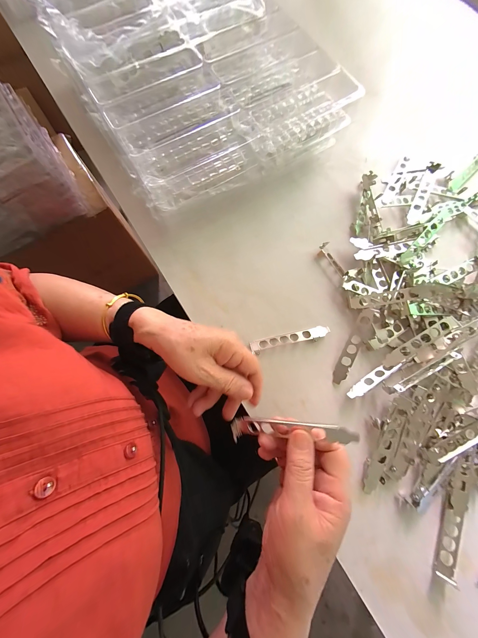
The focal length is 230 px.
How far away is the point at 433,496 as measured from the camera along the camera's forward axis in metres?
0.28

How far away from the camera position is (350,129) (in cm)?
41.7

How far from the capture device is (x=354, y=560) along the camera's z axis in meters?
0.27

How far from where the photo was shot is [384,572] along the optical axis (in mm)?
274

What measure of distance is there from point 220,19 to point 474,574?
841 mm

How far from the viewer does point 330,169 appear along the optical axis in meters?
0.41

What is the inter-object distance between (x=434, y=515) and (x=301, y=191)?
0.50 metres

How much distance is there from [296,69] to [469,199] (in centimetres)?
35.0

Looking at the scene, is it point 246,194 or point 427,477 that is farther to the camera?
point 246,194

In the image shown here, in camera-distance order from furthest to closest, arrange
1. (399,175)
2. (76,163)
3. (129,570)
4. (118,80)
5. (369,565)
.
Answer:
(76,163)
(399,175)
(118,80)
(369,565)
(129,570)

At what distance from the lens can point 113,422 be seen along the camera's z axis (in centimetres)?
20.9

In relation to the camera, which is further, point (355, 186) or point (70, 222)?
point (70, 222)

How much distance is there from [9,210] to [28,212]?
0.03 meters

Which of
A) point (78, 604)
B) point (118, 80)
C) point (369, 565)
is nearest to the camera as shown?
point (78, 604)

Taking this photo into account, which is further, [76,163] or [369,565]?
[76,163]

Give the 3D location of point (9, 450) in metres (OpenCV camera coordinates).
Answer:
(-0.157, 0.090, 0.155)

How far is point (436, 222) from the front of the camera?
1.149 feet

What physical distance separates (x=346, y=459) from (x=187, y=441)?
0.23 metres

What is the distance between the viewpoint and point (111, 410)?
0.697 feet

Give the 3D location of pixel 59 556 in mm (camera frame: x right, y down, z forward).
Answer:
(-116, 153, 145)

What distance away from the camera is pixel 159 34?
0.34 metres

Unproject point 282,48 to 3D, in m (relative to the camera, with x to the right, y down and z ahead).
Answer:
(0.069, -0.434, 0.362)

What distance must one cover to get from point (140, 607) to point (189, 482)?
0.485ft
